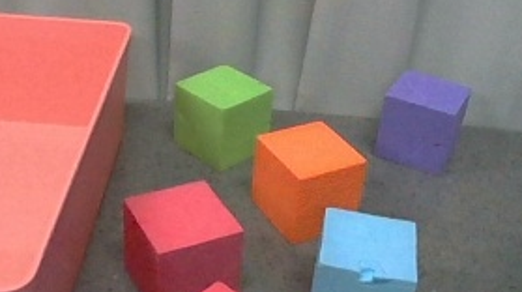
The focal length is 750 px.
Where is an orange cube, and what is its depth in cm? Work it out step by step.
Pixel: (309, 171)
Edges: (264, 210), (344, 140)
Size in pixels = sqrt((344 - 264)^2 + (210 - 140)^2) = 106 px
Physical size ≈ 8.1 cm
Depth = focal length * physical size / size in pixels = 750 * 8.1 / 106 = 57.3 cm
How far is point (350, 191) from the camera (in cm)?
55.5
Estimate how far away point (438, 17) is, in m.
0.677
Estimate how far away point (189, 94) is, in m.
0.624
